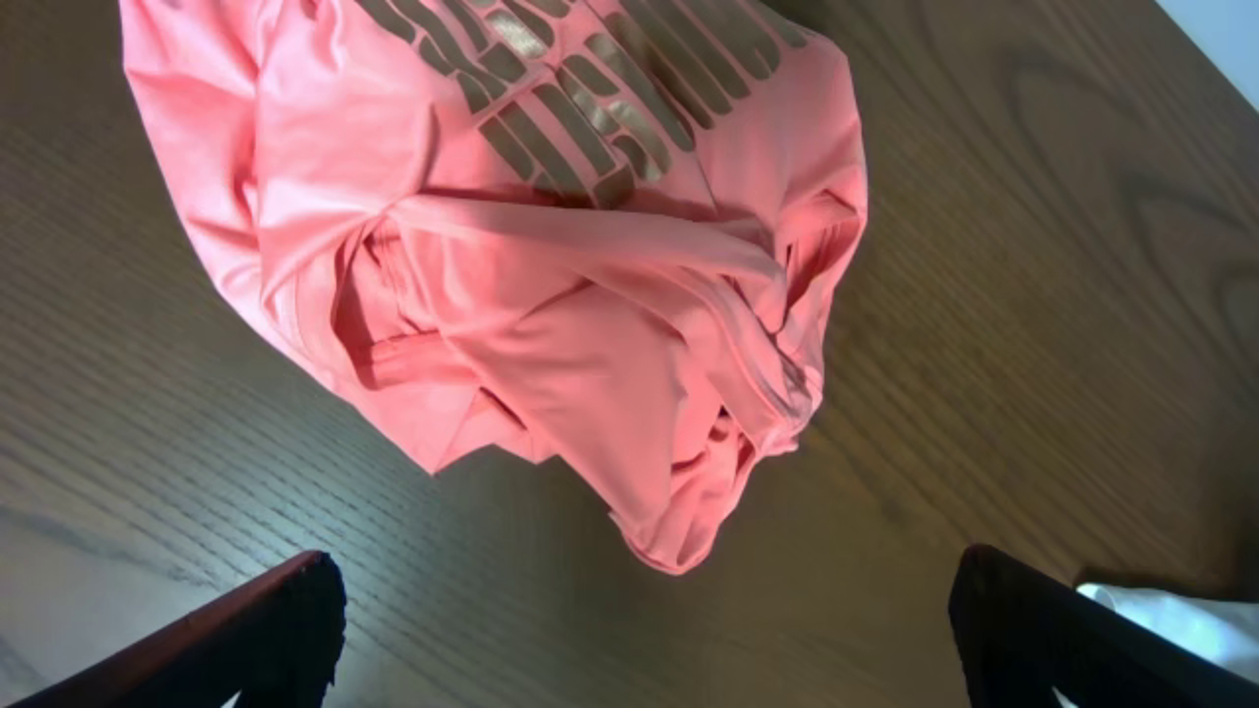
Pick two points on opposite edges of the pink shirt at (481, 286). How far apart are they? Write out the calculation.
Actual size ~ 27.0 cm
Edge pixels: (217, 286), (835, 286)
Size in pixels = 835 - 217 = 618 px
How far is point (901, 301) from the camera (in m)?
0.343
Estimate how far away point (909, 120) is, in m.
0.341
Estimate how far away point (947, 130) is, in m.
0.347
